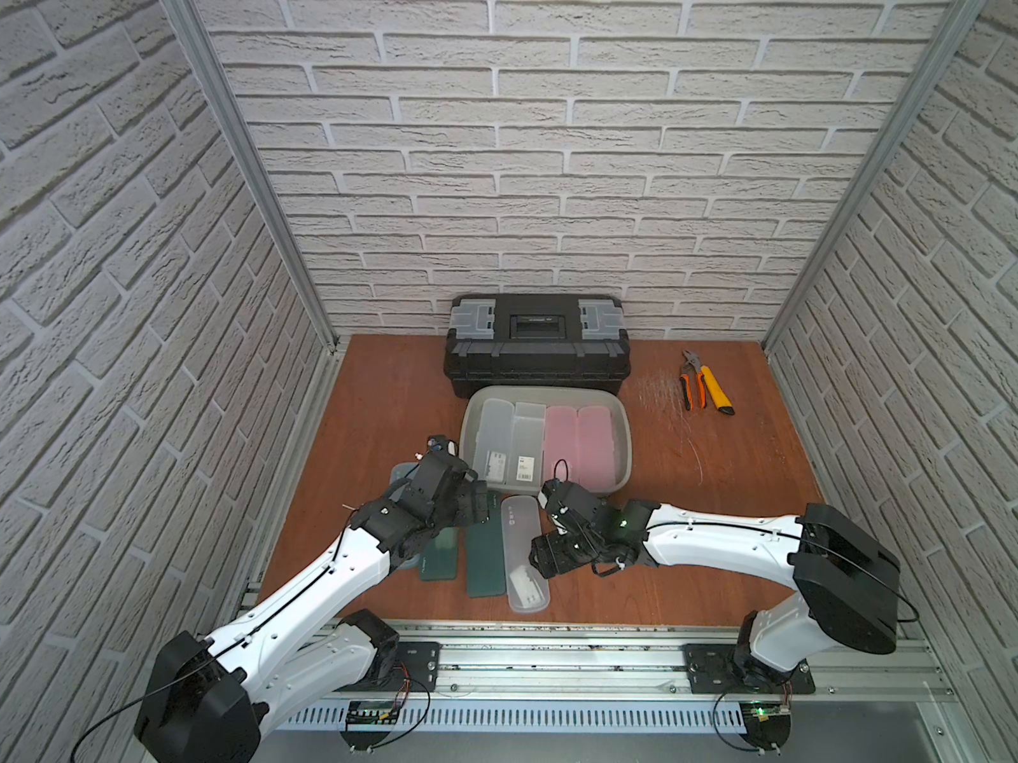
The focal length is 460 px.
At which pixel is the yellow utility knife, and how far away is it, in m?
(723, 405), 1.090 m
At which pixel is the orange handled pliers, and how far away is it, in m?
(693, 363), 1.182 m
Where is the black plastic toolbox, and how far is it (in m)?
(501, 340), 0.987 m
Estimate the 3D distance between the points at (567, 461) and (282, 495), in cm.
61.8
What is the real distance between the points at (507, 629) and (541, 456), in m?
0.337
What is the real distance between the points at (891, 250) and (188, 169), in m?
1.235
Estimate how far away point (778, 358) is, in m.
1.253
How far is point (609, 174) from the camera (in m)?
0.922
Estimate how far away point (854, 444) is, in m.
0.954
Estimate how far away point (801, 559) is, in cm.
45.0
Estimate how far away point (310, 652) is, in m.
0.569
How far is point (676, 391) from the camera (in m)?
1.133
